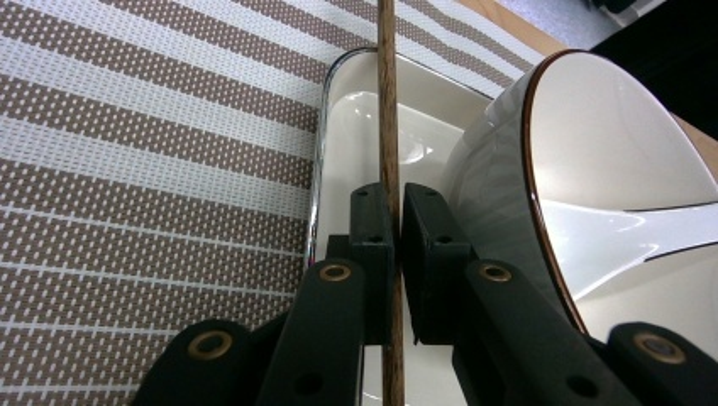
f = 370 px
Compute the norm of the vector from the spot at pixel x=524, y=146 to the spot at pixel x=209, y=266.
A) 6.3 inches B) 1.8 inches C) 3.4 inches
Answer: C
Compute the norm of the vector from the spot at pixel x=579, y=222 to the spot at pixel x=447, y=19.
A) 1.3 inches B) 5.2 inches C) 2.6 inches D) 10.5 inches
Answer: B
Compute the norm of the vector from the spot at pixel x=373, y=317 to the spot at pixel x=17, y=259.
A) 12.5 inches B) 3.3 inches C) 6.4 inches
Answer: B
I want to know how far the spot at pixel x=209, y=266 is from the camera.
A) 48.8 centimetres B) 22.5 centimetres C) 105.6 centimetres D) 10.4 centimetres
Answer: D
